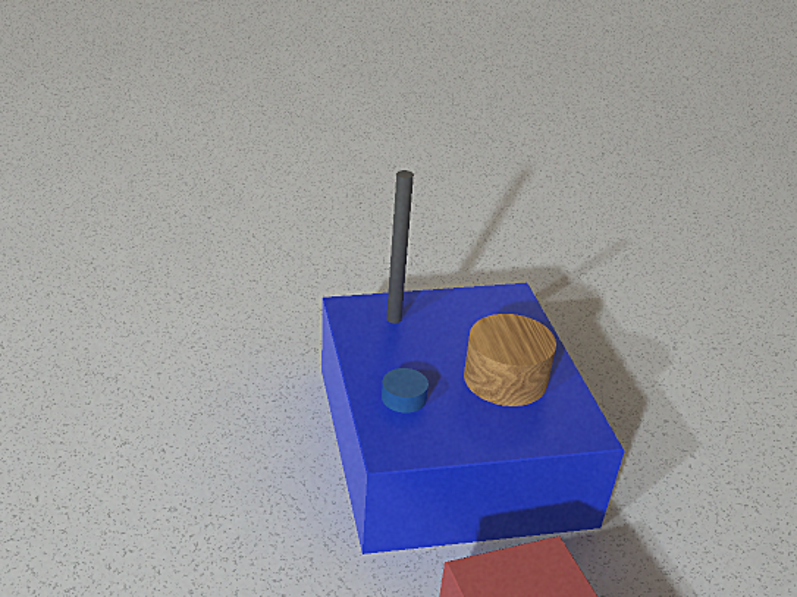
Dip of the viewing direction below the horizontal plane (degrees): 35
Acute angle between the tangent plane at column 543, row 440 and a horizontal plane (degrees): 0
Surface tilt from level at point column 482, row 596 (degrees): 0
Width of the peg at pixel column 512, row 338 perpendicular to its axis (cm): 3
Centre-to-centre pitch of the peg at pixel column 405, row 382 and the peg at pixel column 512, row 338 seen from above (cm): 4
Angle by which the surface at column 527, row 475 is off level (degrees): 90
